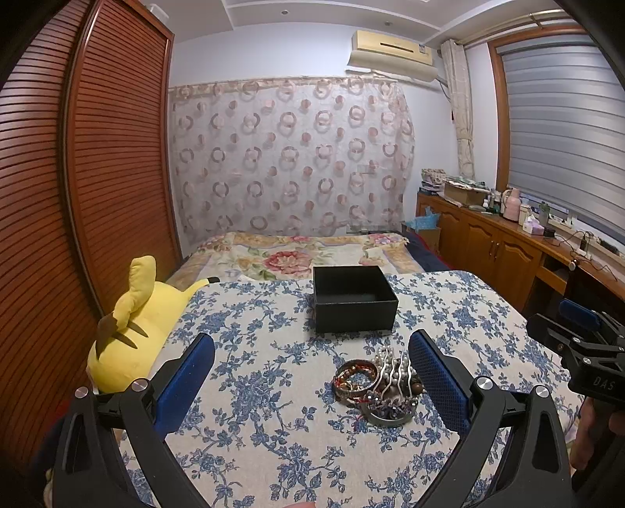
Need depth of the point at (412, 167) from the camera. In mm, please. About 2134 mm.
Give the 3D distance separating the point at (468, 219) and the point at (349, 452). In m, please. Looks like 1.845 m.
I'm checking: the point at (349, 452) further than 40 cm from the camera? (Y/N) N
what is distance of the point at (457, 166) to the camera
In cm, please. Close to 205.1 cm.
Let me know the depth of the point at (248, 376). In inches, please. I'd say 11.4 in.
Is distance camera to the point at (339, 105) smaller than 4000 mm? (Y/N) Y
